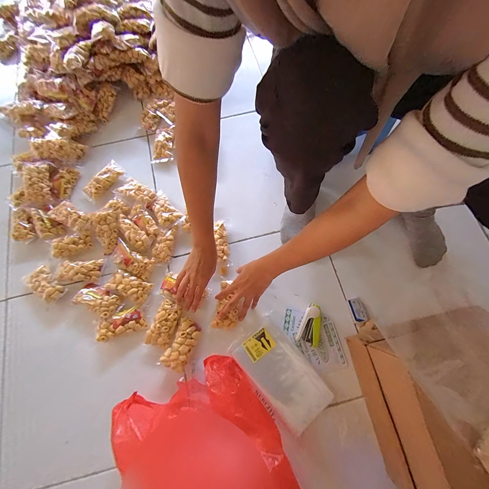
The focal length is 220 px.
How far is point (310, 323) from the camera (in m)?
0.48
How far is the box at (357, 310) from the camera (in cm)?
51.0
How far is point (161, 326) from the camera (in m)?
0.50
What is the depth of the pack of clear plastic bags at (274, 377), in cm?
47.5
